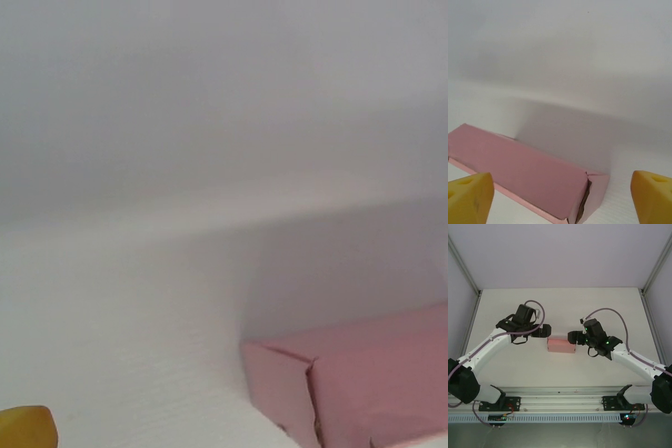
The distance separating the paper box at (428, 373) from the fingertips is 9.3cm.
